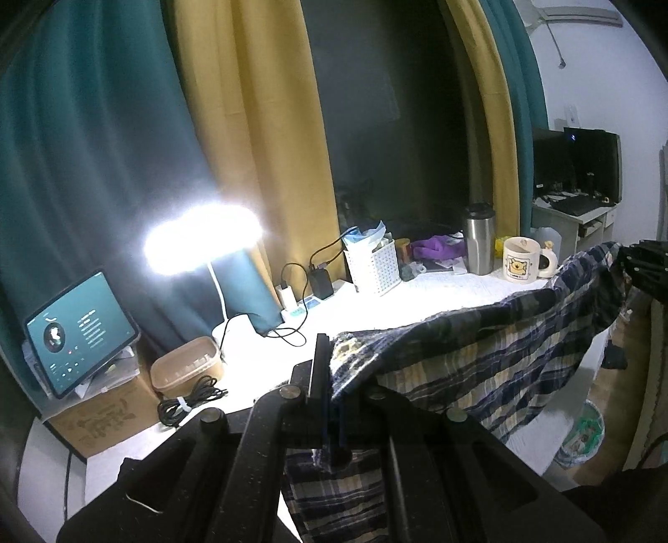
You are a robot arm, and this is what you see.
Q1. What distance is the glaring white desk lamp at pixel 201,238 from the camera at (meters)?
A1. 0.335 m

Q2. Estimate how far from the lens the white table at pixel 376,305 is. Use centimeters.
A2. 58.7 cm

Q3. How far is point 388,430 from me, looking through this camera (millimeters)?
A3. 62 mm

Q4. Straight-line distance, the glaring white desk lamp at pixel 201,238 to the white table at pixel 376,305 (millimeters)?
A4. 405 mm

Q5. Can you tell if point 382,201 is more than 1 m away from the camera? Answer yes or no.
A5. no

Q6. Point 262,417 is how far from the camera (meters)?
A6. 0.064 m

